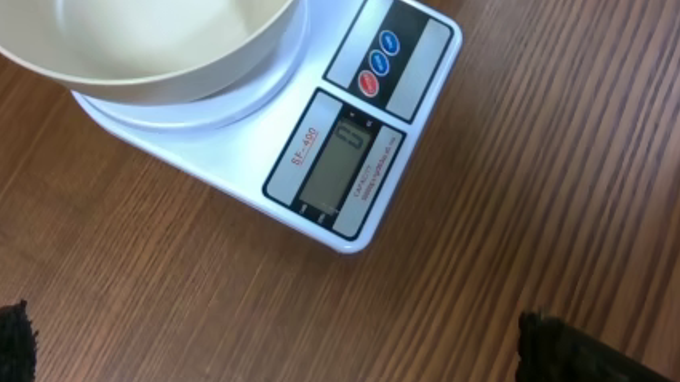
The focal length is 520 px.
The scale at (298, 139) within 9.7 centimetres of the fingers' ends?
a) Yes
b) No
b
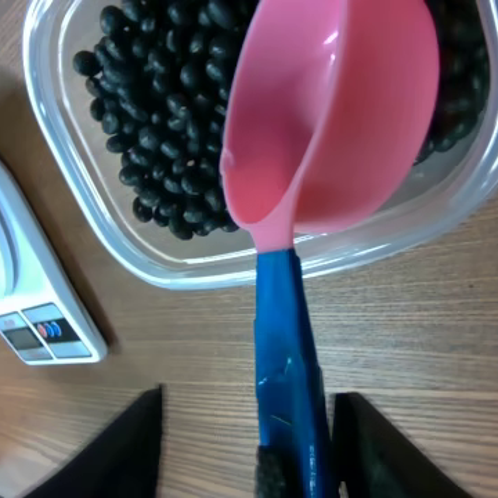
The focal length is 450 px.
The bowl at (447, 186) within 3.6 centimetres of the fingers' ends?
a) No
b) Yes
a
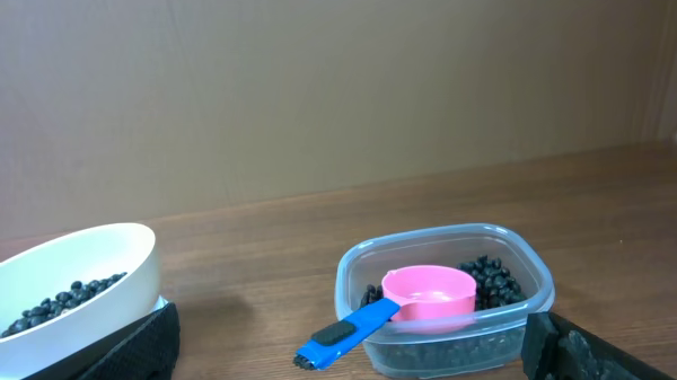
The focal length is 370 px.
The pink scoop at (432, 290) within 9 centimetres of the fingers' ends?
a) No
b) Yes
a
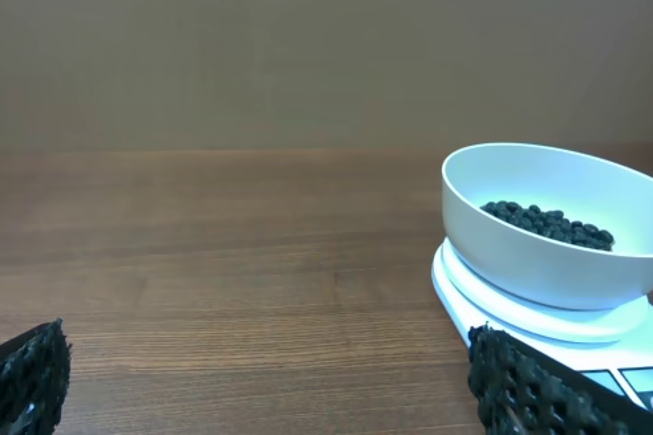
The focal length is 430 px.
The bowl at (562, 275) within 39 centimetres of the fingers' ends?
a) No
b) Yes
b
